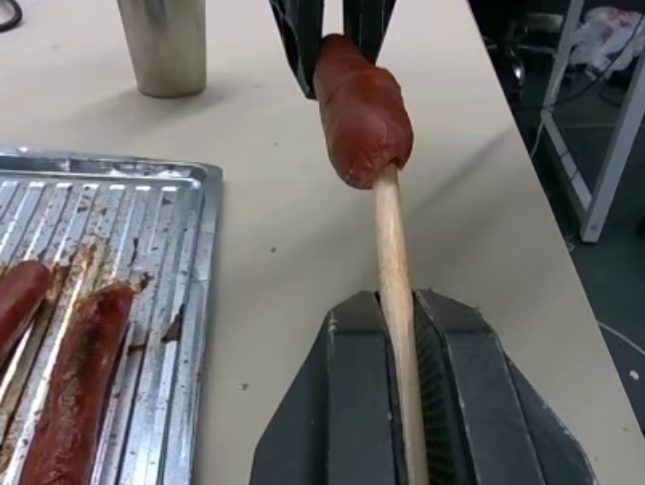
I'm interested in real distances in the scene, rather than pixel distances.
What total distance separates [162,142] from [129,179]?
5.4cm

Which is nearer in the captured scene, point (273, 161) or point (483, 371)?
point (483, 371)

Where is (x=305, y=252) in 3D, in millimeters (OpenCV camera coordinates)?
(-7, 5, 276)

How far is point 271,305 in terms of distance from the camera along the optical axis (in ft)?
0.809

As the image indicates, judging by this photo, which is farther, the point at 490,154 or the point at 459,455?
the point at 490,154

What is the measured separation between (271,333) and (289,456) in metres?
0.170

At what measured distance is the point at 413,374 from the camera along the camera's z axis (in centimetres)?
8.1

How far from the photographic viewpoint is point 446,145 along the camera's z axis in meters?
0.374

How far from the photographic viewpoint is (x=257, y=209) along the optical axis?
308mm

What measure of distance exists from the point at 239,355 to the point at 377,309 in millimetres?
145

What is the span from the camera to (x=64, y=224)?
288 mm

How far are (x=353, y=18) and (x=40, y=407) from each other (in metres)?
0.158

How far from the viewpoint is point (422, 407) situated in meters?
0.077

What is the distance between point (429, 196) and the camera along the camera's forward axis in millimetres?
321

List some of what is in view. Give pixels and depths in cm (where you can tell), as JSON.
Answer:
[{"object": "thin pale wooden skewer", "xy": [397, 352]}, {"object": "greyish-beige tapered cup", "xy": [167, 21], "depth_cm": 40.3}]

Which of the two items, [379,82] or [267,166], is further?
[267,166]

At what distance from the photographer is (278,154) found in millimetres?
358

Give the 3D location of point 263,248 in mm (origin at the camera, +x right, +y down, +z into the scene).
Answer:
(-26, 3, 280)
